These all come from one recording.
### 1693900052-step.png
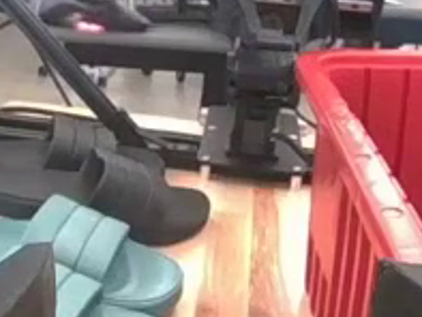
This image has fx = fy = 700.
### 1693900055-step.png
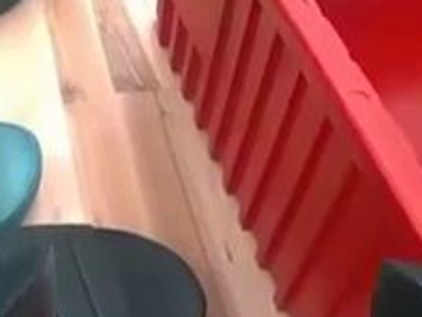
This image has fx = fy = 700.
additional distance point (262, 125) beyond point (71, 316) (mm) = 75
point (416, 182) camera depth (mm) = 288
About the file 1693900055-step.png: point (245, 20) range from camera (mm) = 420
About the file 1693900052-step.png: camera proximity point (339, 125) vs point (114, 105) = point (339, 125)
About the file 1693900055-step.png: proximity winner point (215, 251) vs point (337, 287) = point (337, 287)
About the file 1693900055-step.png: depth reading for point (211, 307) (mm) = 453
